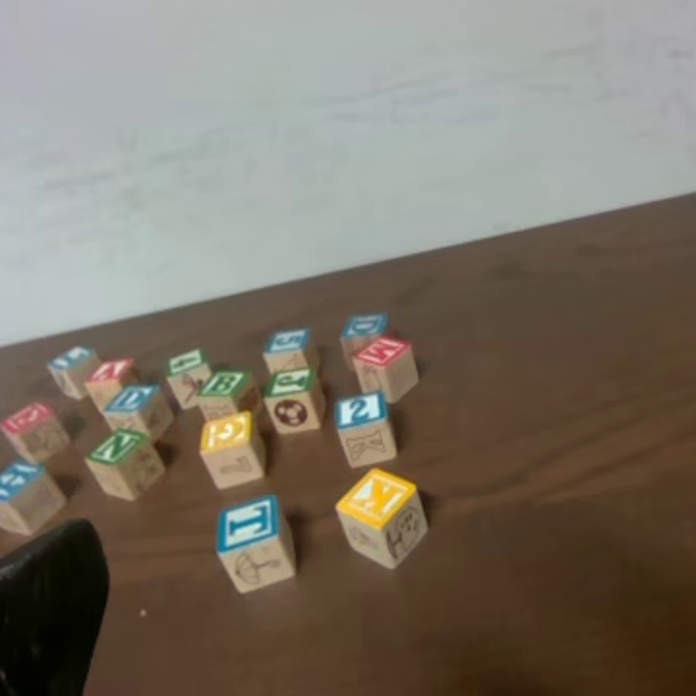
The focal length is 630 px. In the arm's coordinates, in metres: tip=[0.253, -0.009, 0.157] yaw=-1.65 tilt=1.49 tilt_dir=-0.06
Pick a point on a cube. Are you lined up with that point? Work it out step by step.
Cube: pixel (383, 521)
Going straight down, the gripper lands: below the image
Gap right in the image ≈ -0.043 m
Gap up in the image ≈ 0.146 m
Image right, in the arm's axes = (cos(yaw), sin(yaw)) = (cos(-1.65), sin(-1.65)) = (-0.079, -0.997)
Image up, in the arm's axes = (-sin(yaw), cos(yaw)) = (0.997, -0.079)
Move = gap right × image right + gap up × image up = -0.043 × (-0.079, -0.997) + 0.146 × (0.997, -0.079) = (0.149, 0.031) m
New position = tip + move = (0.253, -0.009) + (0.149, 0.031) = (0.402, 0.022) m
Length of the move = √(0.149² + 0.031²) = 0.152 m
Lined up (within 0.02 m)? 0.152 ≥ 0.02, so no
